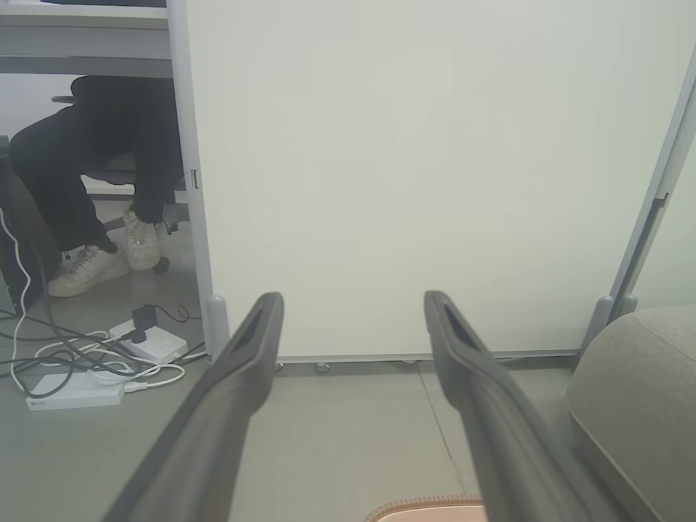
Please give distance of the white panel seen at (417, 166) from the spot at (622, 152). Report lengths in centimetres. 45.3 cm.
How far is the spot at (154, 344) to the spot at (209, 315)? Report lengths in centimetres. 31.6 cm.
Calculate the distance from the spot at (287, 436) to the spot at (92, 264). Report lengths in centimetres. 106.3 cm.
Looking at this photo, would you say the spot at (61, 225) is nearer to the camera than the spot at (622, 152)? No.
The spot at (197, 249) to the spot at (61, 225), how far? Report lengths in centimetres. 84.3 cm.
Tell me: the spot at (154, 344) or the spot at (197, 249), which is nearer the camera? The spot at (197, 249).
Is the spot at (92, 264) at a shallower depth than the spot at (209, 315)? No.
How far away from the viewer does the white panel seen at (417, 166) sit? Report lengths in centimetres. 70.5 cm.
